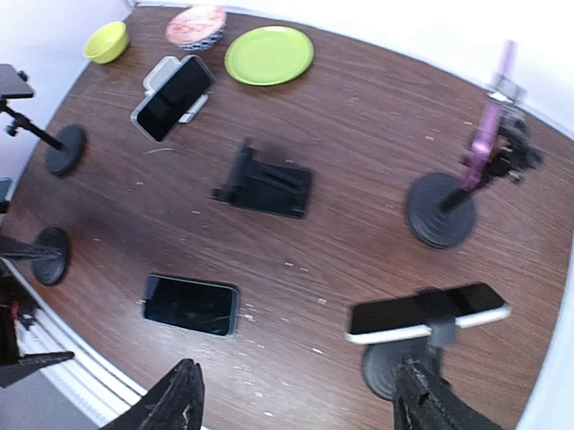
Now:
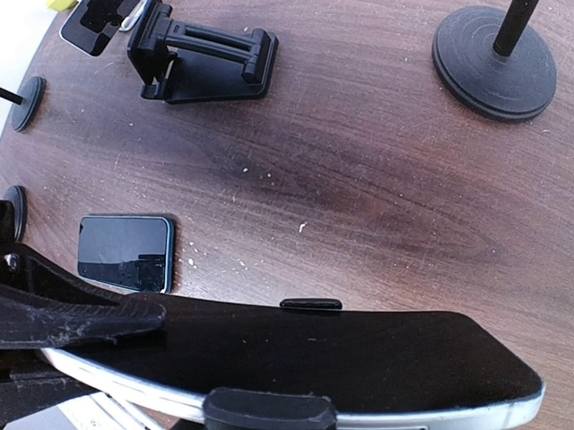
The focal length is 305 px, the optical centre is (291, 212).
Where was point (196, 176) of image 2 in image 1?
[254, 263]
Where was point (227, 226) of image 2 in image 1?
[275, 297]
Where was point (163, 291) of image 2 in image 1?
[228, 335]
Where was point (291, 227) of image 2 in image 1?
[316, 300]
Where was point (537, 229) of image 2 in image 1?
hidden
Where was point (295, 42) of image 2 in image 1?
[324, 182]
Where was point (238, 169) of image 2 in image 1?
[284, 263]
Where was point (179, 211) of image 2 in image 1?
[240, 284]
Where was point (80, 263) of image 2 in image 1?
[147, 310]
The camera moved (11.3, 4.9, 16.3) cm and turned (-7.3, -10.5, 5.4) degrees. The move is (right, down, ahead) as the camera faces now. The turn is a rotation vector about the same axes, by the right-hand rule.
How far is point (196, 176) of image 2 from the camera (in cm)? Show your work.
Match in image 1: (254, 263)
Lens distortion: small
With the camera's turn undone = (254, 263) rotated by (7.3, 10.5, -5.4) degrees = (313, 224)
Disparity in x = 313 - 196 = 117 px
Pixels from centre = 313 - 291 = 22 px
Depth = (focal length × move right - pixels from centre × move ahead) / disparity = (305 × 11.3 - 22 × 16.3) / 117 = (3446.5 - 358.6) / 117 = 3087.9 / 117 = 26.4 cm
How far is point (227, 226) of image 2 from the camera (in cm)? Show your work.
Match in image 1: (275, 297)
Lens distortion: small
With the camera's turn undone = (275, 297) rotated by (7.3, 10.5, -5.4) degrees = (337, 255)
Disparity in x = 337 - 227 = 110 px
Pixels from centre = 337 - 291 = 46 px
Depth = (focal length × move right - pixels from centre × move ahead) / disparity = (305 × 11.3 - 46 × 16.3) / 110 = (3446.5 - 749.8) / 110 = 2696.7 / 110 = 24.5 cm
